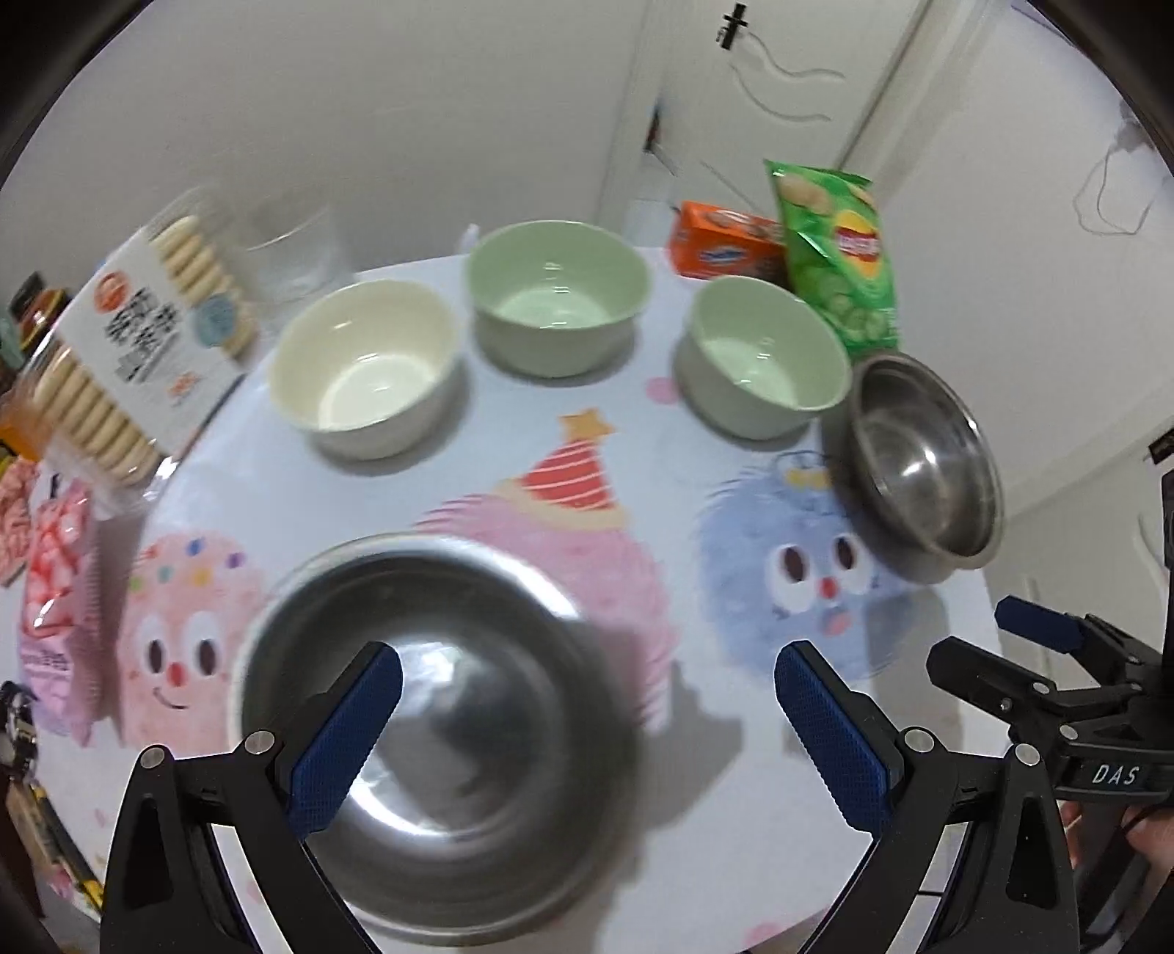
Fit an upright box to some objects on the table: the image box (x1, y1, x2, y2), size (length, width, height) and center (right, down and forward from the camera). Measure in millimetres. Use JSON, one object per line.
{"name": "cream bowl", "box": [268, 280, 460, 460], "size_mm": [114, 112, 59], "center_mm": [-130, -62, 243]}

